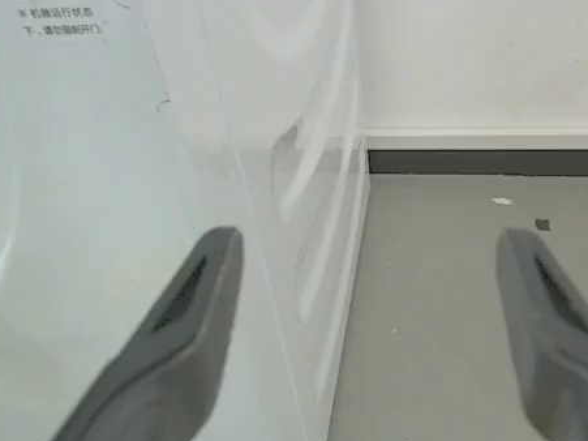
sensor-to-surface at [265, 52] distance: 377 mm
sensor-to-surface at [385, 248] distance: 780 mm
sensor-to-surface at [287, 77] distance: 428 mm
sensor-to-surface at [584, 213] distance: 771 mm
